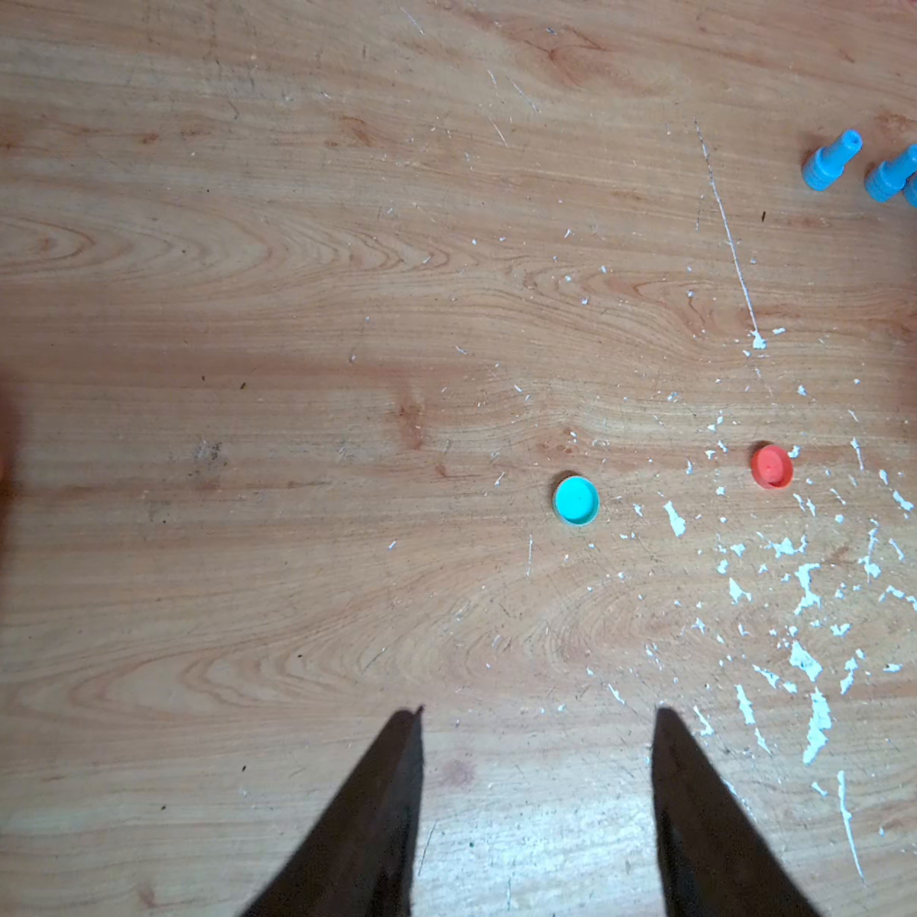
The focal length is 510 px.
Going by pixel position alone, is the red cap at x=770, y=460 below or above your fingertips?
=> above
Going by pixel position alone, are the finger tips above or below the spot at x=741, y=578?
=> below
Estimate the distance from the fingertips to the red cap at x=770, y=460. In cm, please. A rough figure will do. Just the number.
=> 29
